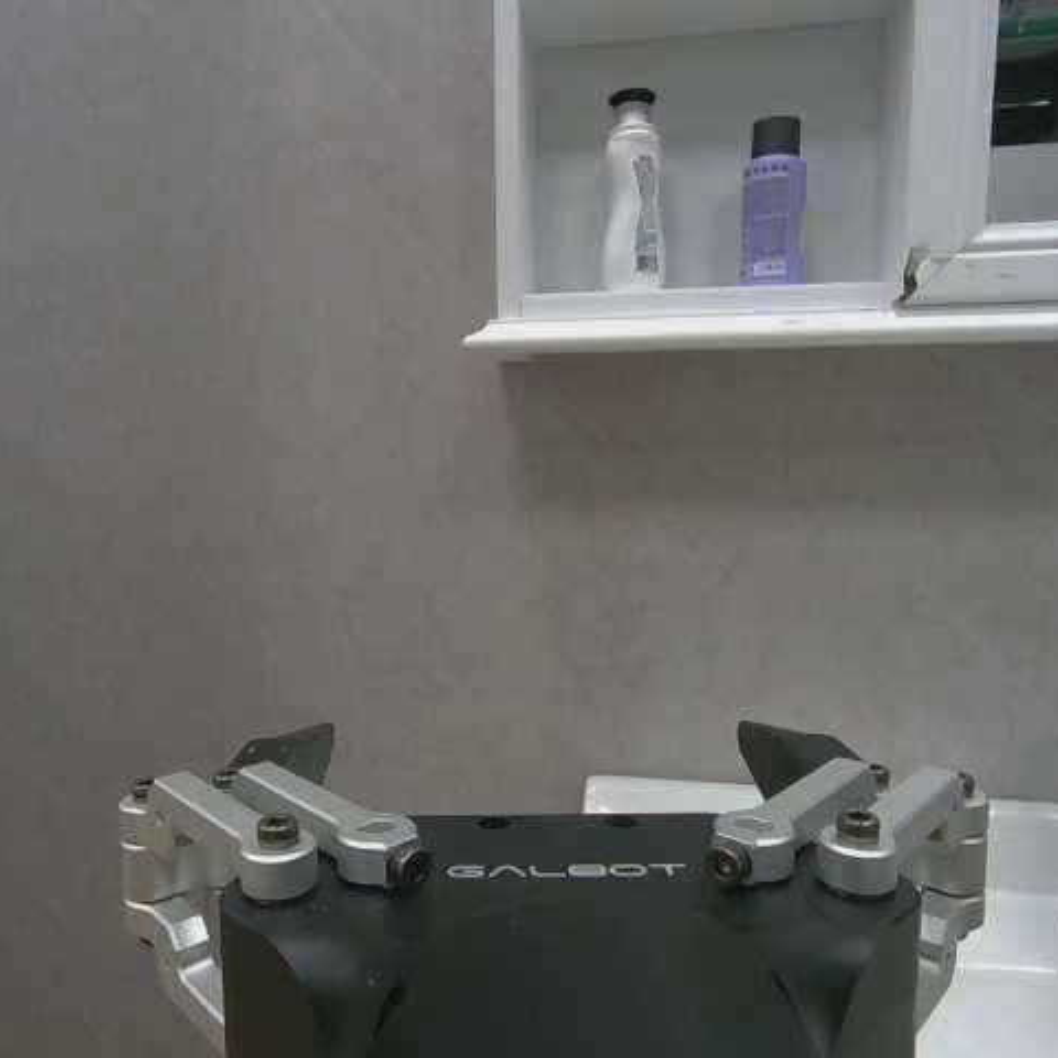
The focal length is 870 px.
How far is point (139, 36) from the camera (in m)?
0.741
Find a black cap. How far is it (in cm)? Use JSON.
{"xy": [776, 133], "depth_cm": 59.2}
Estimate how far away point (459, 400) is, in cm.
73.4
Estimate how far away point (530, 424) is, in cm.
72.5
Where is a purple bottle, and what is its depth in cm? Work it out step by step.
Position in the image: (776, 177)
Edges: (771, 284), (776, 118)
Apparent size = √((776 − 771)² + (284 − 118)²) = 166 px
True size ≈ 11.3 cm
Depth = focal length × true size / apparent size = 870 × 11.3 / 166 = 59.2 cm
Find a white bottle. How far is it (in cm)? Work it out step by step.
Position in the image: (633, 247)
Edges: (633, 89), (633, 289)
Apparent size = 289 − 89 = 200 px
True size ≈ 14.3 cm
Depth = focal length × true size / apparent size = 870 × 14.3 / 200 = 62.2 cm
